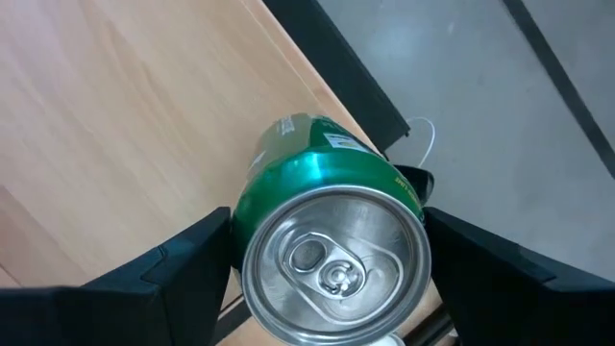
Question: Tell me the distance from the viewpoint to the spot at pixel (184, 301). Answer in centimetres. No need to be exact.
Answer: Roughly 7 cm from the viewpoint.

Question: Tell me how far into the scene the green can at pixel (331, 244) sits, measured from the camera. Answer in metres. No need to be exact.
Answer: Close to 0.09 m.

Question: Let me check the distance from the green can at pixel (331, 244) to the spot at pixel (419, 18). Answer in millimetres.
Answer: It's about 1380 mm.

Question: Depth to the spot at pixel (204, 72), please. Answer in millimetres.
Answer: Somewhere near 209 mm.

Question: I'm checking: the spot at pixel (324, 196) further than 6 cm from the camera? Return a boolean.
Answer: True

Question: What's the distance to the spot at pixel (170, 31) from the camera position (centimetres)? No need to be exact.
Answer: About 21 cm.

